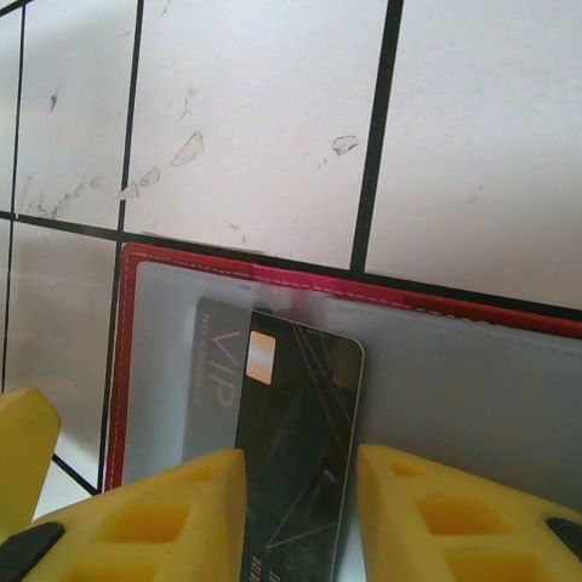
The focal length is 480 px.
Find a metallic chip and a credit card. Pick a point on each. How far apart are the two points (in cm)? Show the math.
Metallic chip: at (260, 360), depth: about 12.2 cm
Credit card: at (296, 412), depth: about 11.4 cm
Gap in the image plane: about 1.5 cm
Depth gap = 12.2 - 11.4 = 0.8 cm
Total distance = sqrt(gap in the image plane^2 + depth gap^2) = sqrt(1.5^2 + 0.8^2) = 1.7 cm
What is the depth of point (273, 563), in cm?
11.9
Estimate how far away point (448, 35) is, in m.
0.093
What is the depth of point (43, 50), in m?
0.209
